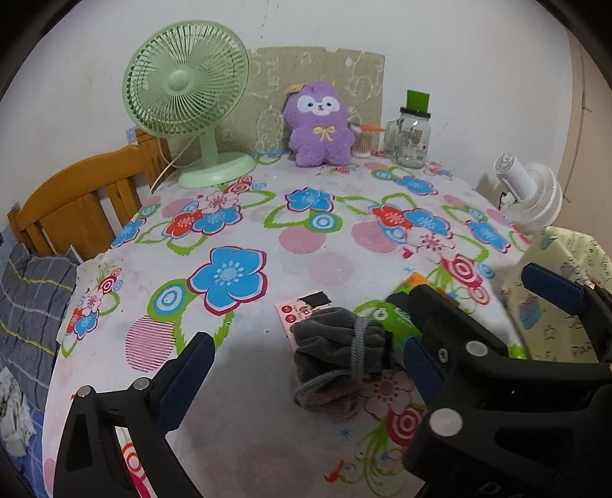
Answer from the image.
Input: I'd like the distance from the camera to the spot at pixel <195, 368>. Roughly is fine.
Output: 9 cm
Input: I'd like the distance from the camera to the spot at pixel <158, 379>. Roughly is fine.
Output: 7 cm
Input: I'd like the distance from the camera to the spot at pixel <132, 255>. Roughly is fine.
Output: 26 cm
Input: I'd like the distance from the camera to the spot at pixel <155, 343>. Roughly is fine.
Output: 16 cm
